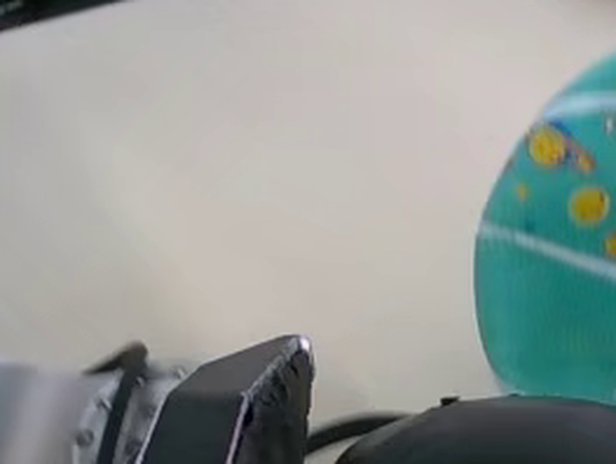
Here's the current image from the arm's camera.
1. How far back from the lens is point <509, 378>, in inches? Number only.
11.8
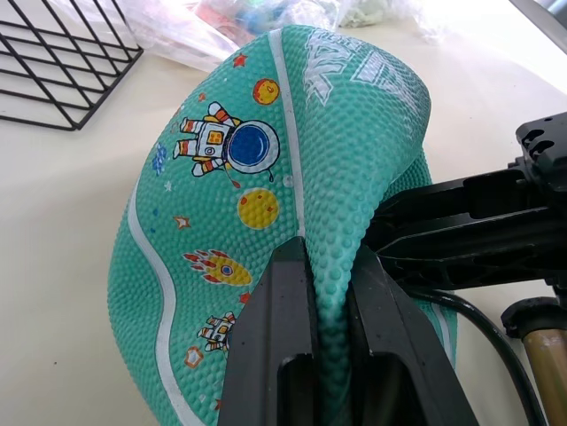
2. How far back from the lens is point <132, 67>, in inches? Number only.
13.3
